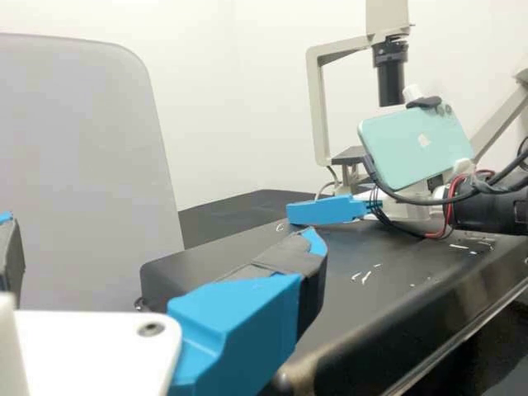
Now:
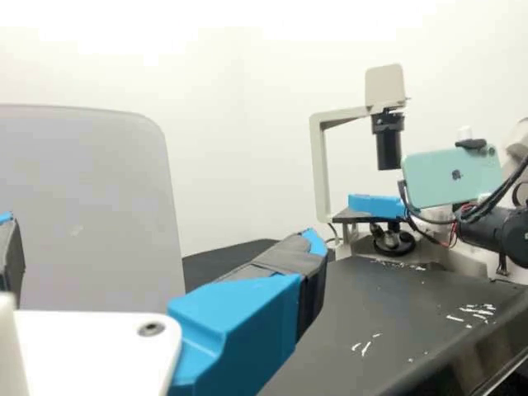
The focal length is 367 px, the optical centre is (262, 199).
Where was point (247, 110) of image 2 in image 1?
[241, 53]
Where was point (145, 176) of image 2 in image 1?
[131, 117]
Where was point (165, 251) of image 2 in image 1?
[158, 195]
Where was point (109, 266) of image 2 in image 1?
[101, 211]
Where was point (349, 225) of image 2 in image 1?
[349, 167]
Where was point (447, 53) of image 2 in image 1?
out of view
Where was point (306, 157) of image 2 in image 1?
[304, 101]
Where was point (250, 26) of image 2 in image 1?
out of view
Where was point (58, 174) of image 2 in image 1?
[35, 114]
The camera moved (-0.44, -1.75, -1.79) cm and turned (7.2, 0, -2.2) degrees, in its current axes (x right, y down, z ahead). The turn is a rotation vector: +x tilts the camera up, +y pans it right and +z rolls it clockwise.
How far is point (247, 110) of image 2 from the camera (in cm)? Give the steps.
Match in image 1: (241, 53)
Lens distortion: small
Corrected for the turn = (241, 53) rotated by (-7.2, 0, 2.2) degrees = (246, 103)
Parallax in y = 103 − 110 = -7 px, too small to triangulate
Estimated depth ≈ 137.4 cm
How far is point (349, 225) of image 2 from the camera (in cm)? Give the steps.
Match in image 1: (349, 167)
Lens distortion: small
Corrected for the turn = (349, 167) rotated by (-7.2, 0, 2.2) degrees = (349, 217)
Parallax in y = 217 − 225 = -8 px, too small to triangulate
Estimated depth ≈ 69.5 cm
